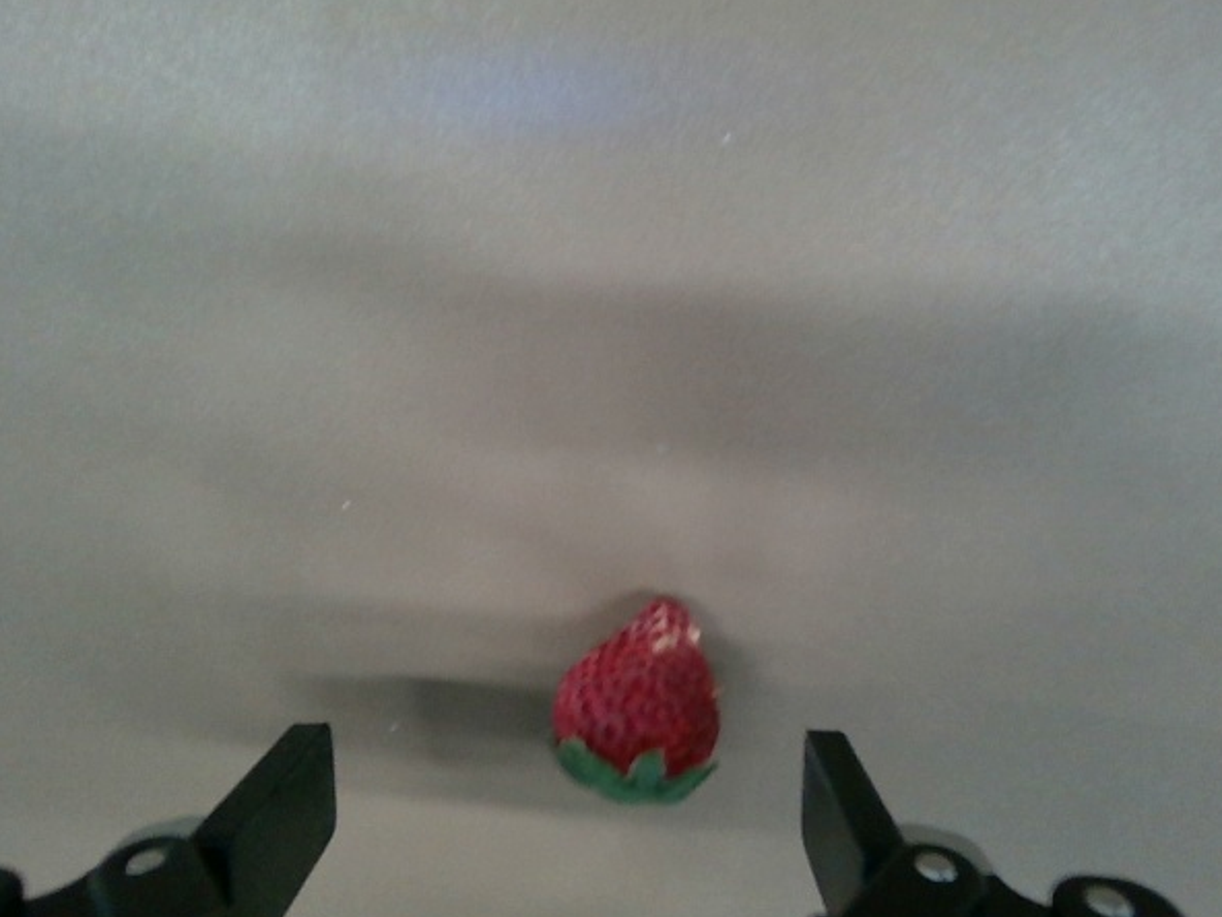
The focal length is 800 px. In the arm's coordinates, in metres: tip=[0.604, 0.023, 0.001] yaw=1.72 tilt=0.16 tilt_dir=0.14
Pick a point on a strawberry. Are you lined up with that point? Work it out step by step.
Strawberry: pixel (634, 703)
Going straight down, the gripper lands at: (576, 744)
Error right in the image ≈ 0.012 m
Error up in the image ≈ 0.018 m
Image right, in the arm's axes = (cos(yaw), sin(yaw)) = (cos(1.72), sin(1.72)) = (-0.149, 0.989)
Image up, in the arm's axes = (-sin(yaw), cos(yaw)) = (-0.989, -0.149)
Move = error right × image right + error up × image up = 0.012 × (-0.149, 0.989) + 0.018 × (-0.989, -0.149) = (-0.020, 0.009) m
Goal = tip + move = (0.604, 0.023) + (-0.020, 0.009) = (0.584, 0.032) m
Distance to move = √((-0.020)² + 0.009²) = 0.022 m
Lined up (within 0.02 m)? 0.022 ≥ 0.02, so no
